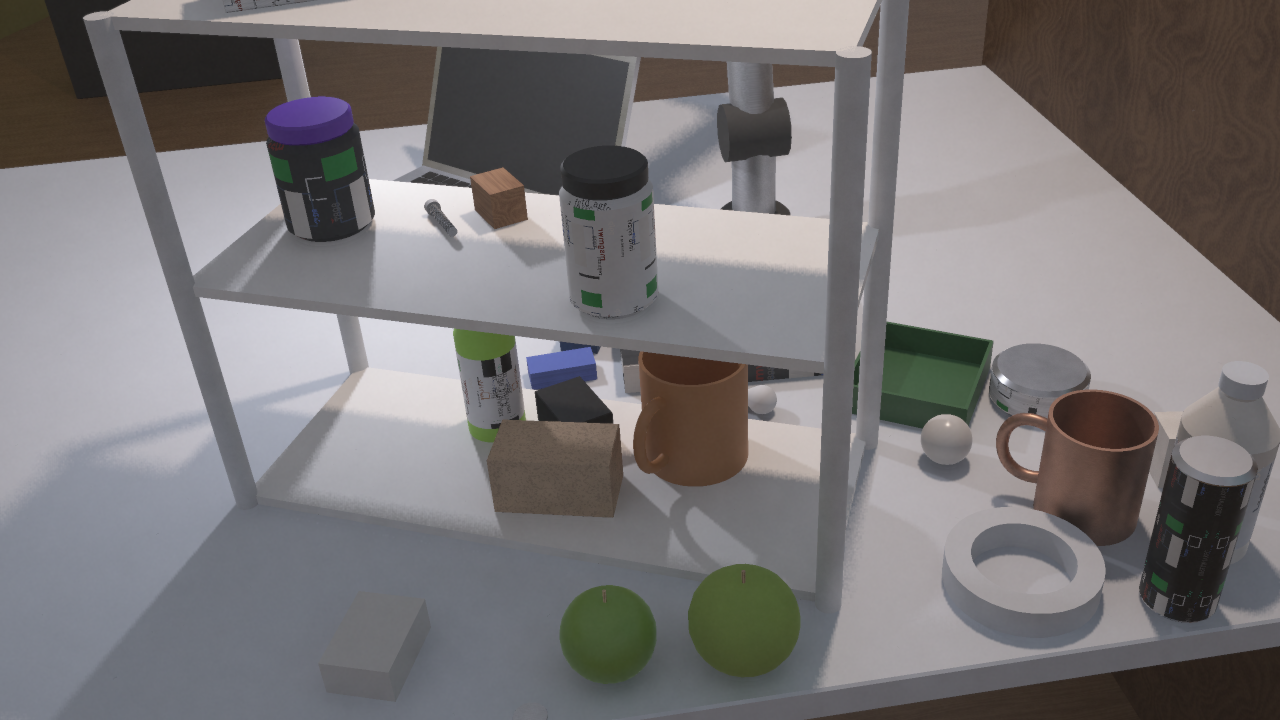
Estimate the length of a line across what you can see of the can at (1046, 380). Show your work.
Physical span: about 8.4 cm
Edge pixels: (990, 376), (1089, 384)
Span in pixels = sqrt((1089 - 990)^2 + (384 - 376)^2) = 99 px
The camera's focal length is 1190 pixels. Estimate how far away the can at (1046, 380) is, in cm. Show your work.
Distance = focal length * physical span / span in pixels = 1190 * 8.4 / 99 = 101.0 cm
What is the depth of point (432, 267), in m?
0.905
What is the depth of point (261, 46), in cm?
374.2
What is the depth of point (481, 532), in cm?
96.0
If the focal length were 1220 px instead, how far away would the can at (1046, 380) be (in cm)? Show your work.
Distance = focal length * physical span / span in pixels = 1220 * 8.4 / 99 = 103.5 cm
